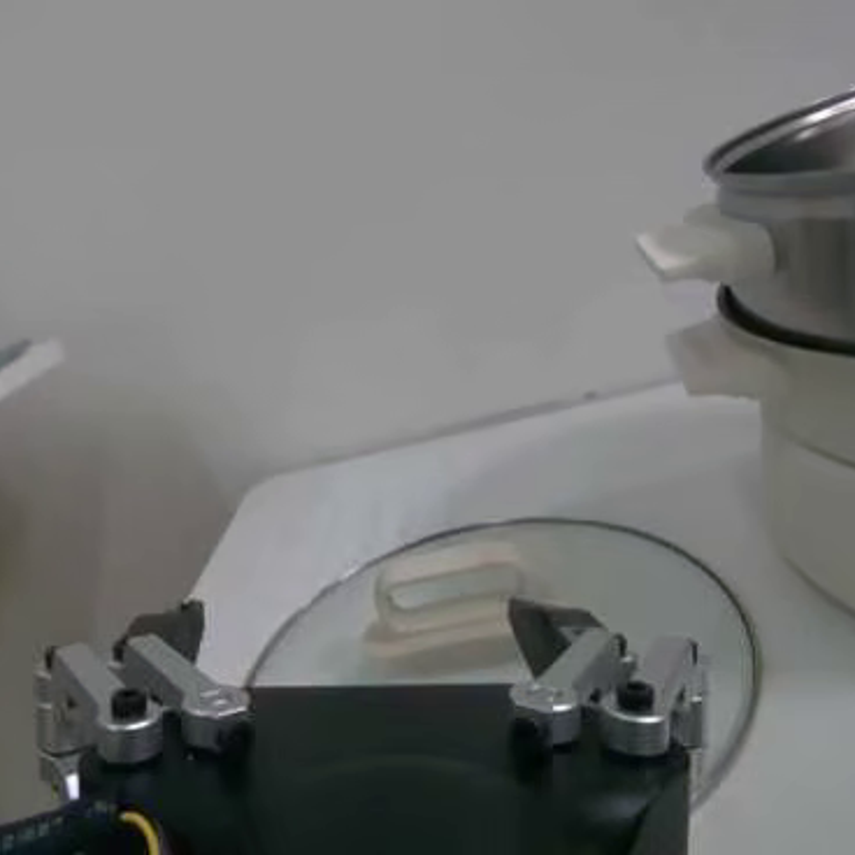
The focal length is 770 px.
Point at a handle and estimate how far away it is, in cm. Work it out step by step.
Position in the image: (712, 247)
Opposite edges: (637, 243), (772, 243)
Size in pixels = 772 - 637 = 135 px
Real size ~ 6.5 cm
Distance from the camera = focal length * real size / size in pixels = 770 * 6.5 / 135 = 37.1 cm
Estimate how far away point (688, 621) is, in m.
0.408
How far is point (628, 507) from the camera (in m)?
0.526
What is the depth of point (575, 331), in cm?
69.3
